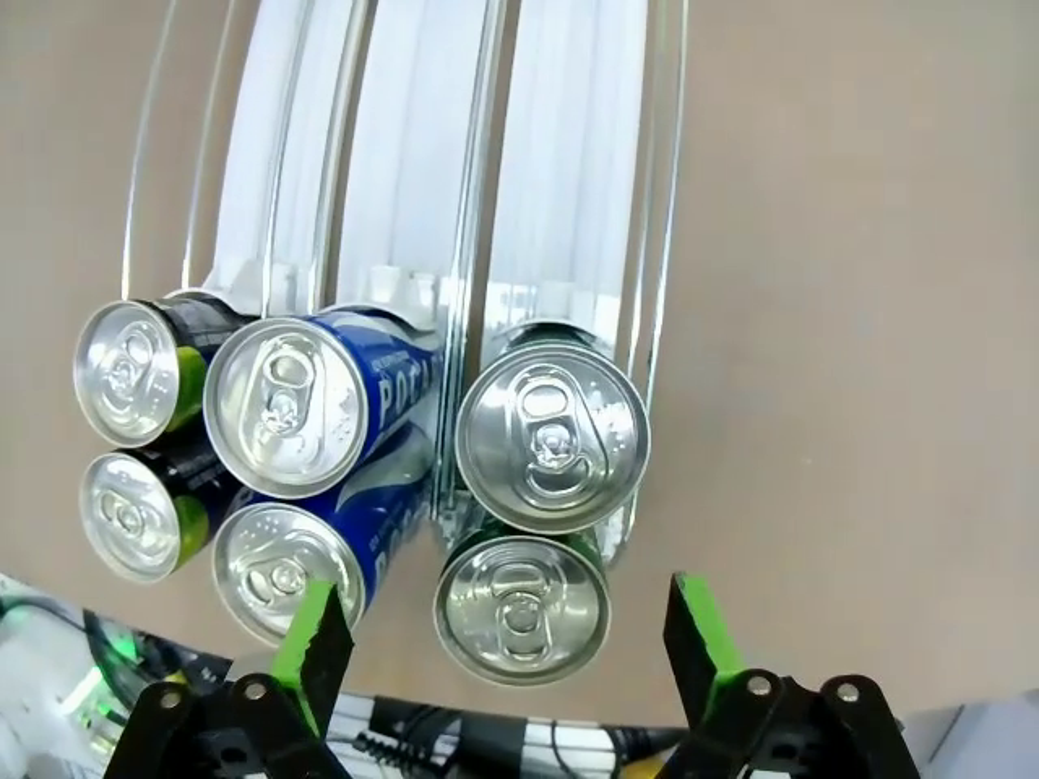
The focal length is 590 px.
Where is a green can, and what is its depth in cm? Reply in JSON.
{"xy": [521, 601], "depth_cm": 16.0}
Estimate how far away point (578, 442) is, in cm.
15.2
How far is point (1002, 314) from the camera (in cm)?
27.8
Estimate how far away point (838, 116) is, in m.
0.26
